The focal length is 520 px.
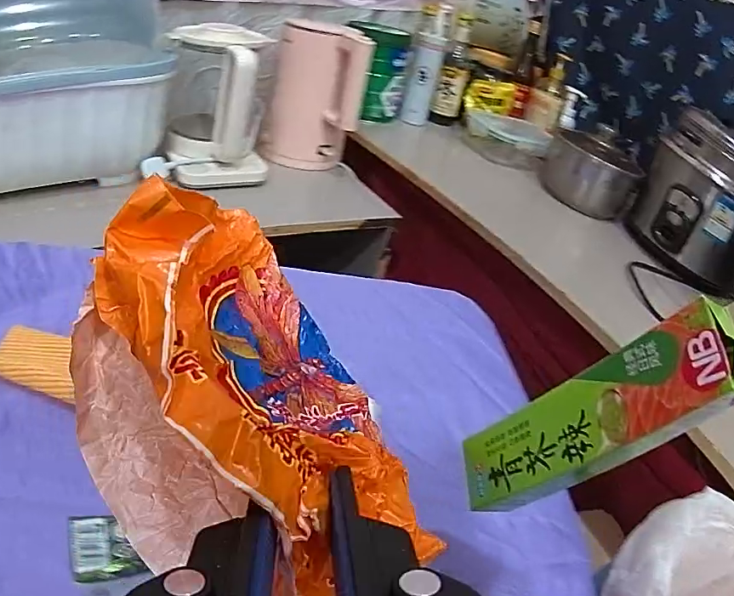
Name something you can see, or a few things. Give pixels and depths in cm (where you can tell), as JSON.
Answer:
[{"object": "green carton", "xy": [605, 414], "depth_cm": 19.8}, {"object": "orange wrapper", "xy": [233, 391], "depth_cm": 10.2}, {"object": "yellow foam net", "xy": [29, 360]}]

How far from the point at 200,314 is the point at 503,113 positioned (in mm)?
1114

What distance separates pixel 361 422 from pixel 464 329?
44.2cm

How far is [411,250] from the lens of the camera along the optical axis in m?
0.94

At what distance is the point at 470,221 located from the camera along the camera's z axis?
73.1 cm

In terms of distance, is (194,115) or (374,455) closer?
(374,455)

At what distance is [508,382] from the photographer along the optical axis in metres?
0.51

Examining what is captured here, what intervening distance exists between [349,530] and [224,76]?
2.312ft

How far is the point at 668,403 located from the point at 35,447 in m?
0.38

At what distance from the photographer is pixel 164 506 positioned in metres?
0.11

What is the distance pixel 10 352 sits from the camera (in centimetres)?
34.4

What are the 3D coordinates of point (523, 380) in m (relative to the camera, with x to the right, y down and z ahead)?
(0.243, 0.122, 0.777)

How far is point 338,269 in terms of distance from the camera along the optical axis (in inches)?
32.92

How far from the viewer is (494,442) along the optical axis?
0.26 meters

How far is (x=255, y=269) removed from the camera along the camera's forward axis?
0.12 m

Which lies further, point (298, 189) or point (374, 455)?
point (298, 189)

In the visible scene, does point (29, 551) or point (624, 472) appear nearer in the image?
point (29, 551)

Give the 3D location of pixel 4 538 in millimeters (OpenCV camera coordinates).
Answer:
(-224, 148, 243)
